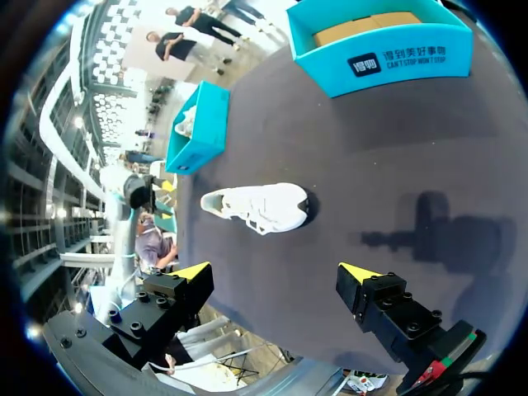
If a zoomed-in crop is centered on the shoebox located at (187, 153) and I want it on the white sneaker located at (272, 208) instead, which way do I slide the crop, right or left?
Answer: right
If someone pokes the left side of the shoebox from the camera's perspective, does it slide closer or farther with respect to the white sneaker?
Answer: closer
